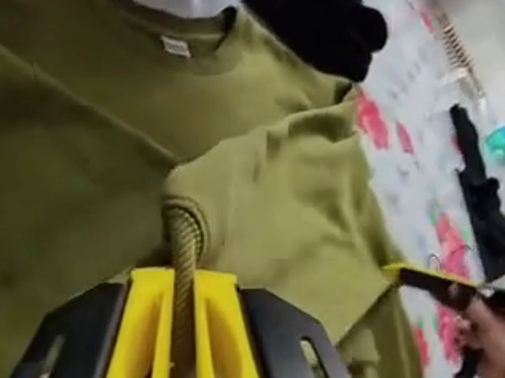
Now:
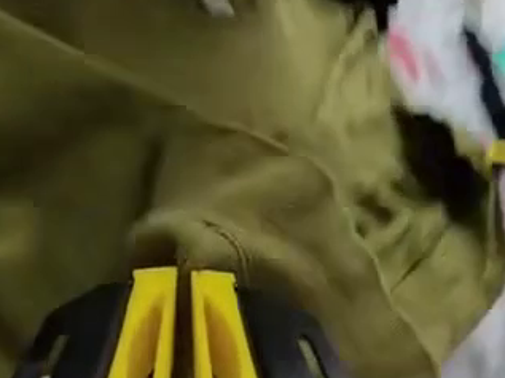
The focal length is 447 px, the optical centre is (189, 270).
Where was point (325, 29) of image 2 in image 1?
[290, 86]
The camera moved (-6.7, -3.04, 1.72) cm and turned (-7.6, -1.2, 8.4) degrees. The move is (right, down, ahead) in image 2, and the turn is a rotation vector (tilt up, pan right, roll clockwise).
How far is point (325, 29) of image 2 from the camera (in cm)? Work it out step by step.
Match in image 1: (290, 86)
Lens distortion: too large to triangulate
Depth ≈ 44.5 cm
